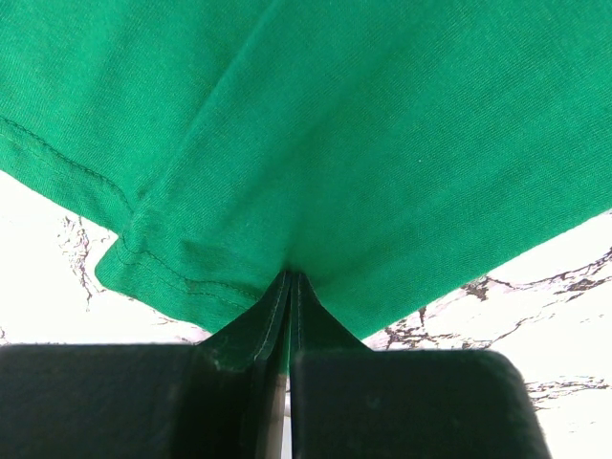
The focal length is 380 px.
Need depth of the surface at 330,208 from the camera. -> About 12.1 cm
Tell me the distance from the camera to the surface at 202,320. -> About 15.9 cm
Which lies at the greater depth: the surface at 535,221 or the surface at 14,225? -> The surface at 14,225
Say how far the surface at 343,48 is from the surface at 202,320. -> About 12.0 cm
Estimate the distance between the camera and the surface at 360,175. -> About 11.2 cm
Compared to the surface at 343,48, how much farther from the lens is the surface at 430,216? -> About 2.8 cm
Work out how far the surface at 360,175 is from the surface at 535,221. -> About 5.5 cm
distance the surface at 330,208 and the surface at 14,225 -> About 15.0 cm
